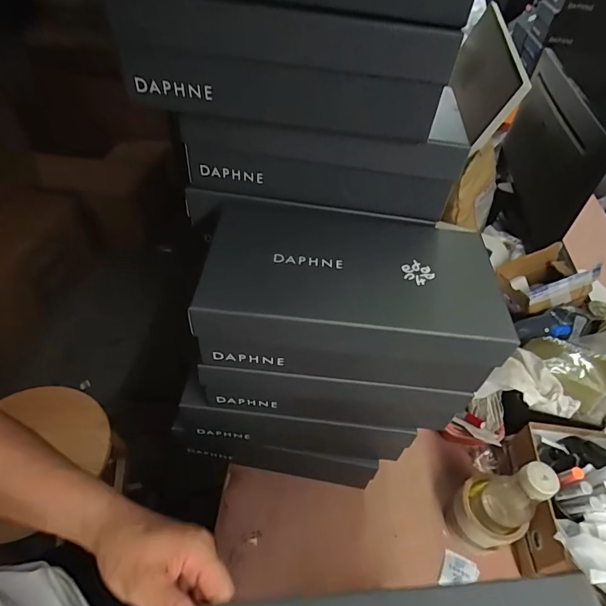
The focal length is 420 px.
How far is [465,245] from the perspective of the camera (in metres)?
0.444

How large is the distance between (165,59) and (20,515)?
1.440 ft

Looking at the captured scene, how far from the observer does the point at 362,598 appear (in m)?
0.261

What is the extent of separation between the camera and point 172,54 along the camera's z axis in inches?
16.08

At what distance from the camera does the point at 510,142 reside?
117.0cm

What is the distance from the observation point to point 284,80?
1.375ft

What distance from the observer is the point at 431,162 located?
1.430ft

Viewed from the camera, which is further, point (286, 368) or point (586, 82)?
point (586, 82)

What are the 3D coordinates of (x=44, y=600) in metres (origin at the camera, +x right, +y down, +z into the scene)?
(-0.233, 0.268, 0.376)

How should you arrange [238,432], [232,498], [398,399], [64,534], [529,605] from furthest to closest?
[232,498] > [238,432] > [398,399] > [64,534] > [529,605]

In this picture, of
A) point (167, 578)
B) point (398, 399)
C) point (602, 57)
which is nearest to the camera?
point (167, 578)

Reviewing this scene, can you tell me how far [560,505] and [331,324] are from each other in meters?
0.437

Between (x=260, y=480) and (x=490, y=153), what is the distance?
79.8cm

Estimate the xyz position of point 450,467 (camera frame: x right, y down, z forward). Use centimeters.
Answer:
(24.4, 27.3, 69.2)

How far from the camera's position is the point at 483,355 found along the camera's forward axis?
0.400 m

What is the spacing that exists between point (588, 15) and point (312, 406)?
63.78 inches

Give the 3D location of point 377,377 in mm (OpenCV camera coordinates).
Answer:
(78, 79, 441)

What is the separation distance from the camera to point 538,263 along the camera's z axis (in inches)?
33.46

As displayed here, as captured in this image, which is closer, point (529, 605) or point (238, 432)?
point (529, 605)

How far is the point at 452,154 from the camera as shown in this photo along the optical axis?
42.8cm

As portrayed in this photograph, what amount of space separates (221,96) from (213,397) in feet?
1.140

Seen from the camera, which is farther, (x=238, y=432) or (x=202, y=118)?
(x=238, y=432)

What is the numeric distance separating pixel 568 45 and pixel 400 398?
5.150 feet
